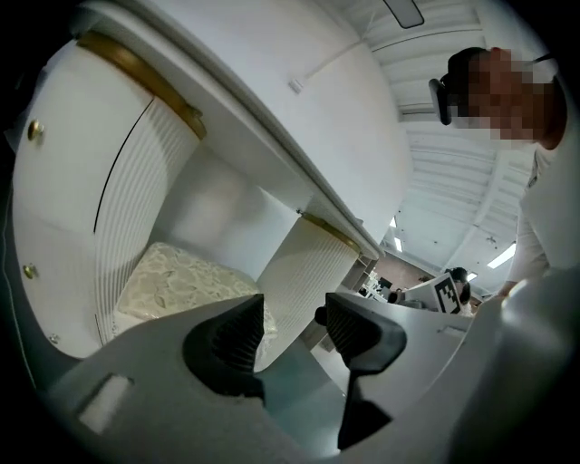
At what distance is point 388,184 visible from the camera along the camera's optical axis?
1425 millimetres

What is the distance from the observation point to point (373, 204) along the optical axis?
4.501 ft

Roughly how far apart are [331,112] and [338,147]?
0.25 m

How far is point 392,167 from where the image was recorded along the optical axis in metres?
1.37

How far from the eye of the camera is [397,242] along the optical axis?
13.488 feet

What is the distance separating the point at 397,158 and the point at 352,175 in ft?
3.34

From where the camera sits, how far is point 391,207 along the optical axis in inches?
66.67

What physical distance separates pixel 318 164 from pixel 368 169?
633mm

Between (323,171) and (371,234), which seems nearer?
(323,171)

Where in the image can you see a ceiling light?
(502, 257)

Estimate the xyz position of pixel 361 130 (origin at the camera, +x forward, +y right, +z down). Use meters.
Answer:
(0.918, 0.582, -0.836)

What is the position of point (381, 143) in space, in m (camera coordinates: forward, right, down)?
(1.118, 0.934, -0.892)

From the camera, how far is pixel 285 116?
0.62 meters

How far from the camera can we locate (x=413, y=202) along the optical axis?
2410 mm

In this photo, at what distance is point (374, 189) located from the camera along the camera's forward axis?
1.30 meters

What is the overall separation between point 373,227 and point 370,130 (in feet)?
3.59

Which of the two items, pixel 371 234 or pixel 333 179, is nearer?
pixel 333 179

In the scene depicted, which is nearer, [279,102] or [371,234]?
[279,102]
